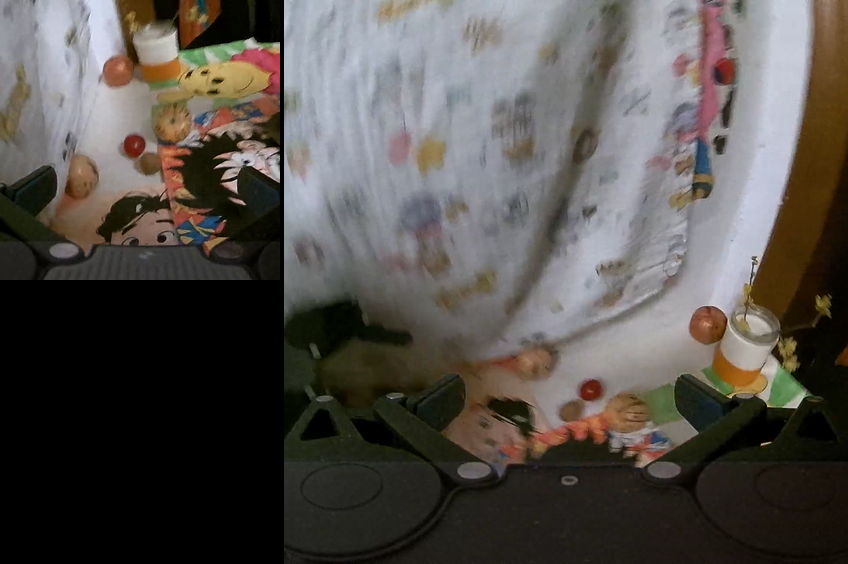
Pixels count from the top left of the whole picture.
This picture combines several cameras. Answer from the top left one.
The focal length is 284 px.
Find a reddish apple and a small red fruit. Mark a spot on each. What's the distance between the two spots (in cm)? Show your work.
Reddish apple: at (119, 71), depth ≈ 56.0 cm
Small red fruit: at (134, 145), depth ≈ 37.0 cm
Offset in the image plane ≈ 12.4 cm
Depth offset = 56.0 − 37.0 = 19.0 cm
Straight-line distance = √(offset in the image plane² + depth offset²) = √(12.4² + 19.0²) = 22.7 cm
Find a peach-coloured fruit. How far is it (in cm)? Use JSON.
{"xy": [81, 175], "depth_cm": 30.7}
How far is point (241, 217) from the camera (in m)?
0.259
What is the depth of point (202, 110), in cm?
45.1
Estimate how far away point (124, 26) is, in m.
0.602
